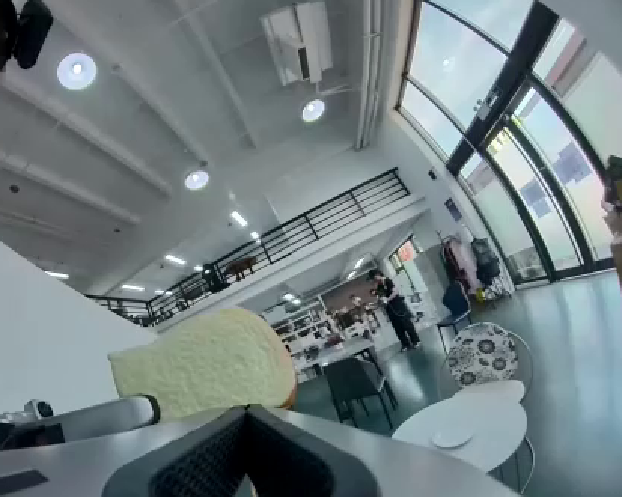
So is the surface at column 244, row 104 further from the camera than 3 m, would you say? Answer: Yes
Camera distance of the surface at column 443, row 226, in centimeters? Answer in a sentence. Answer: From where the picture was taken, the surface at column 443, row 226 is about 509.2 cm away.
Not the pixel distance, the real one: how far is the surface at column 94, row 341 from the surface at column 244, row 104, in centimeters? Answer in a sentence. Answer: A string stretched from the surface at column 94, row 341 to the surface at column 244, row 104 would measure 539.5 cm.
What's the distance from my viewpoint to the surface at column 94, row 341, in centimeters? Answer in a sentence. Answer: The z-distance from the camera to the surface at column 94, row 341 is 182.7 cm.
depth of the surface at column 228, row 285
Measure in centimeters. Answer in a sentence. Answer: In camera coordinates, the surface at column 228, row 285 has a depth of 548.6 cm.
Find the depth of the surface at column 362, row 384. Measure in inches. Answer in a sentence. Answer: Relative to the camera, the surface at column 362, row 384 sits at a depth of 68.9 in.
